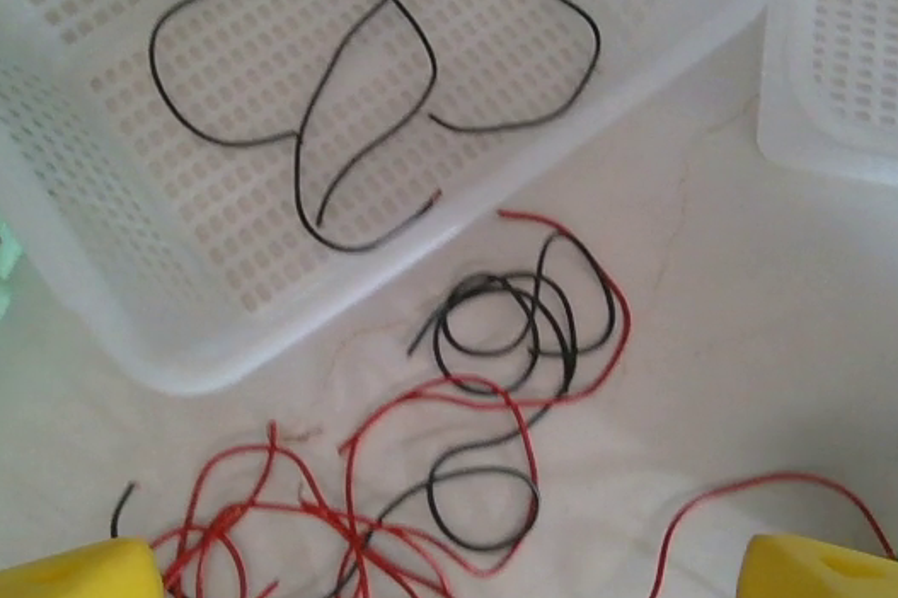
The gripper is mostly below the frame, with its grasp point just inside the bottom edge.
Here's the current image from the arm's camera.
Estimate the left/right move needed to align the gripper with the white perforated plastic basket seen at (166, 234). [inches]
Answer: left 5.9 in
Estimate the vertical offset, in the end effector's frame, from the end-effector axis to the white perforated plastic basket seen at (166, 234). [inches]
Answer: down 1.6 in
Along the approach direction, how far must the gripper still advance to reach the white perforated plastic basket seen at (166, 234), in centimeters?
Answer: approx. 27.8 cm
